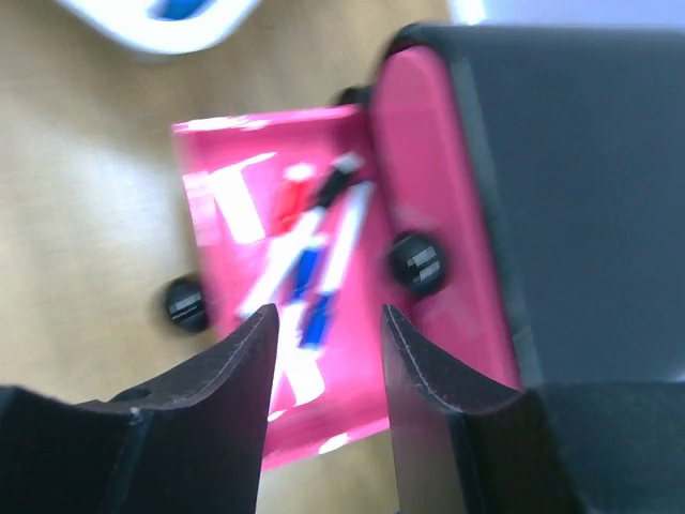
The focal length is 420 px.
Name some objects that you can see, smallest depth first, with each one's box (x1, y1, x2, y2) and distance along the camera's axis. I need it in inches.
- black round knob: [389, 231, 447, 298], 6.8 in
- black round knob: [164, 275, 209, 333], 7.7 in
- pink plastic tray: [174, 106, 404, 469], 8.8 in
- black round knob: [331, 86, 370, 106], 9.0 in
- red marker: [271, 163, 315, 237], 9.2 in

